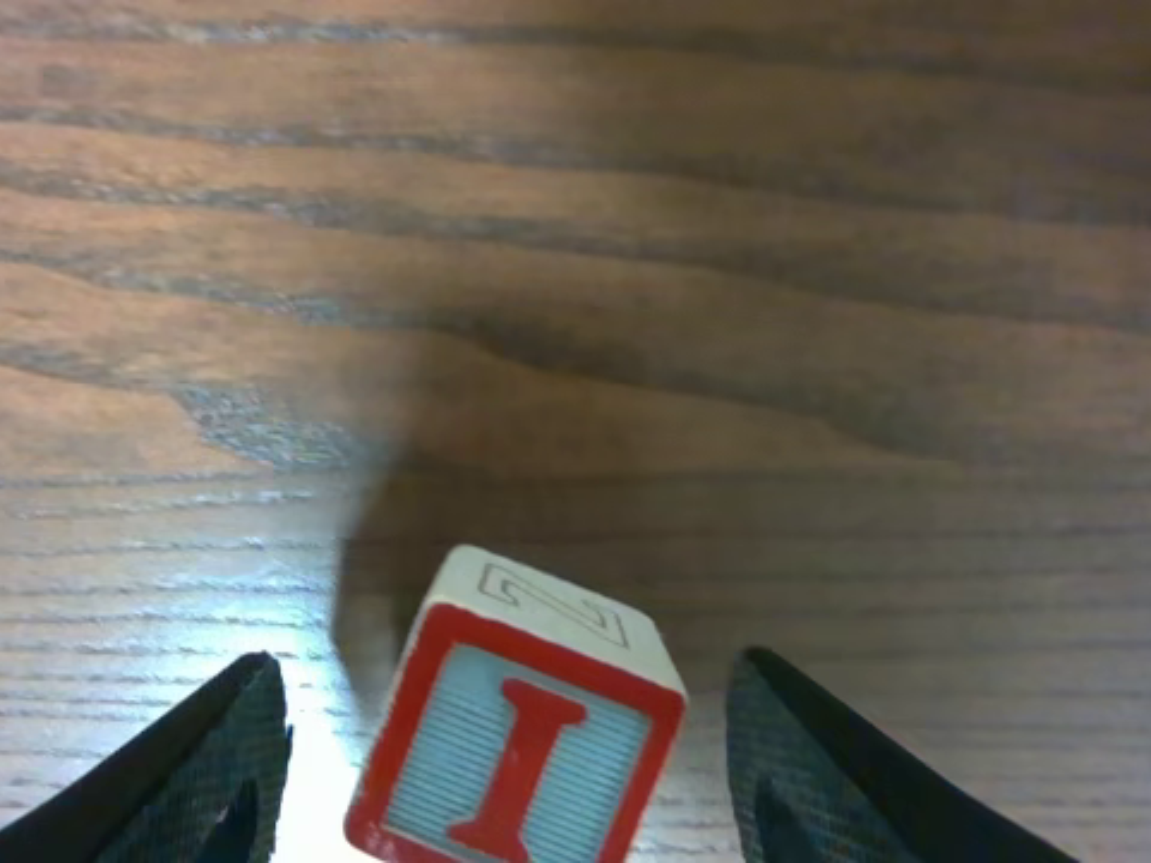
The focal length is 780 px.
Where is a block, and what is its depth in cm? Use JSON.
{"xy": [521, 746], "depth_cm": 8.2}
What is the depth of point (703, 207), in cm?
10.9
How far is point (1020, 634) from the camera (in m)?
0.109
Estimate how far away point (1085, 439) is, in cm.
10.7
